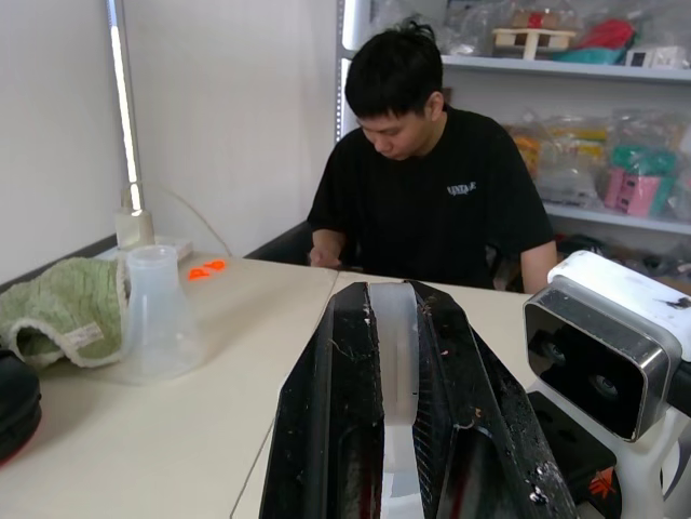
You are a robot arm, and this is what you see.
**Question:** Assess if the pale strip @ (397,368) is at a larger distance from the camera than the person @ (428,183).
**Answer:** no

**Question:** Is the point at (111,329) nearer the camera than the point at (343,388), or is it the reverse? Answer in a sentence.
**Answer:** It looks like the point at (343,388) is nearer.

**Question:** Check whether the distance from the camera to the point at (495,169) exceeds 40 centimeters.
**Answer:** yes

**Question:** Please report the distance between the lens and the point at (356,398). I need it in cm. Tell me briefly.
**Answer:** Roughly 6.2 centimeters.

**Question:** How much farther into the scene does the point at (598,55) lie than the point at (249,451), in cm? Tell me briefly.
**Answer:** By about 94.0 centimeters.

